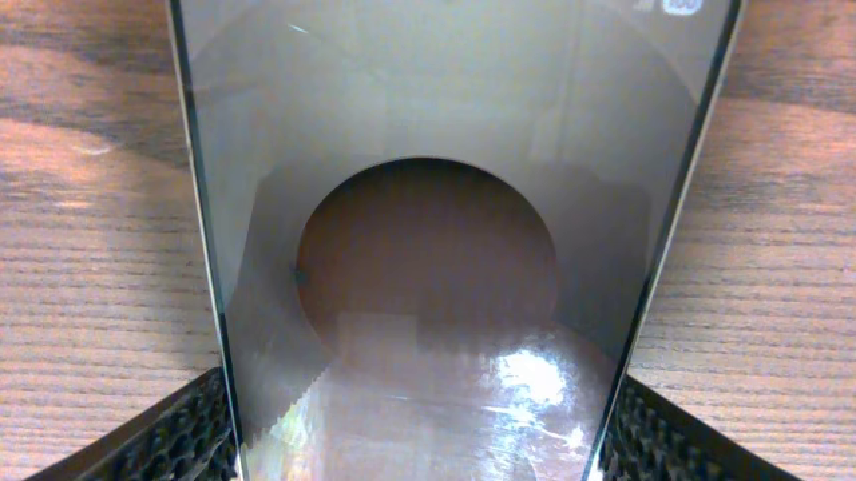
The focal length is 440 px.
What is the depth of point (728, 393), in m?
0.096
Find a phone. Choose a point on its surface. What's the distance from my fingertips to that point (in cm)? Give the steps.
Where the fingertips would meet: at (427, 395), depth ≈ 9.5 cm
Phone: at (444, 142), depth ≈ 7.1 cm
Ahead = object depth - fingertip depth = 7.1 - 9.5 = -2.4 cm
Right of the fingertips ≈ 0.3 cm
Down from the fingertips ≈ -5.0 cm
Distance = sqrt(ahead^2 + right^2 + down^2) = sqrt((-2.4)^2 + 0.3^2 + (-5.0)^2) = 5.6 cm
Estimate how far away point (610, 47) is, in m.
0.066
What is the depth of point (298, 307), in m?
0.083
